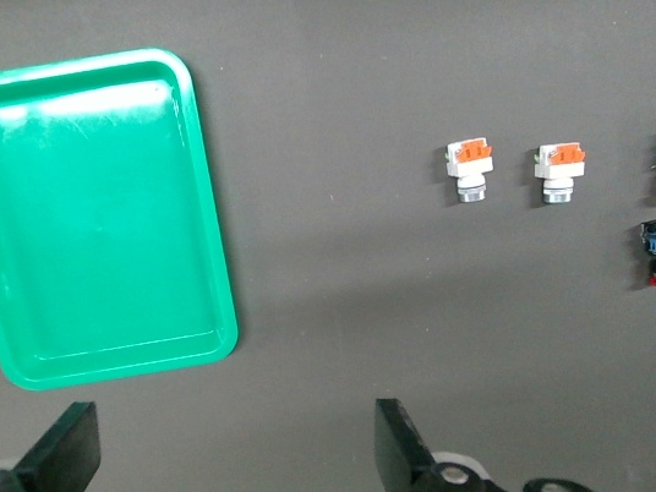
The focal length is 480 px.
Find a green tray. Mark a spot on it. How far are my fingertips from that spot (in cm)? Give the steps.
Where the fingertips would meet: pixel (238, 431), depth ≈ 16.4 cm
Green tray: pixel (72, 162), depth ≈ 49.9 cm
Ahead = object depth − fingertip depth = 49.9 − 16.4 = 33.5 cm
Right of the fingertips ≈ -19.6 cm
Down from the fingertips ≈ -15.8 cm
Straight-line distance = √(ahead² + right² + down²) = √(33.5² + (-19.6)² + (-15.8)²) = 41.9 cm
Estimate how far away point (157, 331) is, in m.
0.547
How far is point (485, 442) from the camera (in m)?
0.606
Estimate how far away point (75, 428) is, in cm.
13.3
